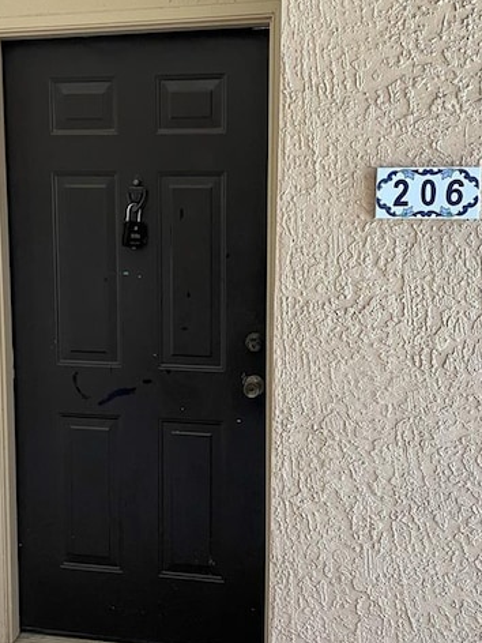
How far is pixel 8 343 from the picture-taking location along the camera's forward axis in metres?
2.32

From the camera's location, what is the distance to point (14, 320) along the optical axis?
2346 millimetres

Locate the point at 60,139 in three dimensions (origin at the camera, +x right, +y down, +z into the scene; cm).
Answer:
(-56, -56, 224)

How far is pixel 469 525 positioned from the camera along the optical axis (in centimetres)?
142

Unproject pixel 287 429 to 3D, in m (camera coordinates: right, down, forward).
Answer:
(0.09, 0.21, 1.44)

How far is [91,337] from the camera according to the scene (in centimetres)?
231

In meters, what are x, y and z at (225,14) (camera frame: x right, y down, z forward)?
(-0.04, -0.85, 2.03)

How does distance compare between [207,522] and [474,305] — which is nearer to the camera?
[474,305]

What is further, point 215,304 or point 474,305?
point 215,304

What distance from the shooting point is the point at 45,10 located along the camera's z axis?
6.93 ft

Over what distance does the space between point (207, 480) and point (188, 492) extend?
8cm

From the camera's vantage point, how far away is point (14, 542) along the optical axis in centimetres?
241

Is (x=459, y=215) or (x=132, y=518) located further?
(x=132, y=518)

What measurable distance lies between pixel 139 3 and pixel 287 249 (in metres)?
1.08

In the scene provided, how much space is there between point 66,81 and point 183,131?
40cm

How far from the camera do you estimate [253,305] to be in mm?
2208

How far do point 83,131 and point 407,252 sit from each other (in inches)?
49.1

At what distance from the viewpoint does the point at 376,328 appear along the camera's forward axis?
55.4 inches

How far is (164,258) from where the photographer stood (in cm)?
224

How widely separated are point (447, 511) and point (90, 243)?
1.36 m

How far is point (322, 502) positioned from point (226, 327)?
2.88 feet
